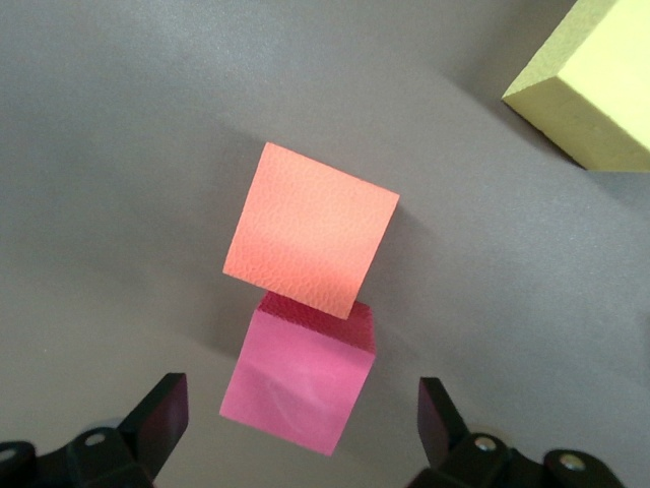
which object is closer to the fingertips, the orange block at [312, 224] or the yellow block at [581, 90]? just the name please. orange block
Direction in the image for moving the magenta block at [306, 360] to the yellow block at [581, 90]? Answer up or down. up
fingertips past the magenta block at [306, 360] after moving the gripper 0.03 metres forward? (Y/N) Y
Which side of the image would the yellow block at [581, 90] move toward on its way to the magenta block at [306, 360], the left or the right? left
